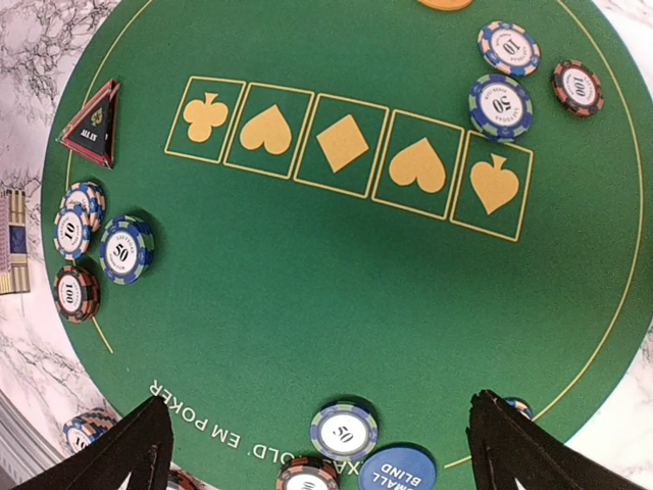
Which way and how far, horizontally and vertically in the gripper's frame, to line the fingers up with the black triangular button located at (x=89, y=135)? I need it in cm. left 16.9 cm, up 6.5 cm
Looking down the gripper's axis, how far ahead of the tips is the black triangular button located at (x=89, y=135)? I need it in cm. roughly 16.7 cm
